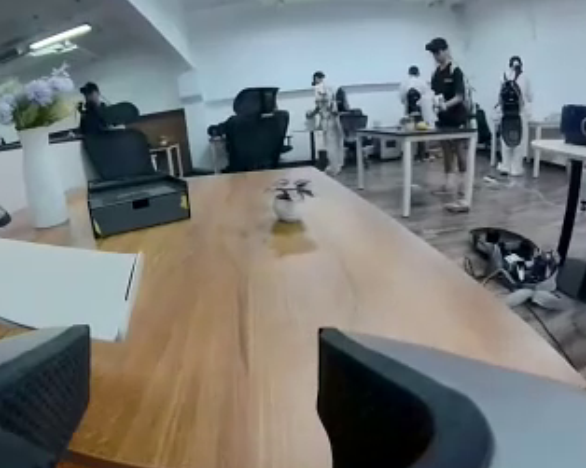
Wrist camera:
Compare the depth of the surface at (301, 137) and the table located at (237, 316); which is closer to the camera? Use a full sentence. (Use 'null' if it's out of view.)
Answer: Of the table located at (237, 316) and the surface at (301, 137), the one nearer the lens is the table located at (237, 316).
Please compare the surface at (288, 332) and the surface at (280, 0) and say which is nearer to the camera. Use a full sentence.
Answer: Of the surface at (288, 332) and the surface at (280, 0), the camera is closer to the surface at (288, 332).
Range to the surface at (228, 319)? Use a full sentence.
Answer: The distance between the lens and the surface at (228, 319) is 0.9 ft.
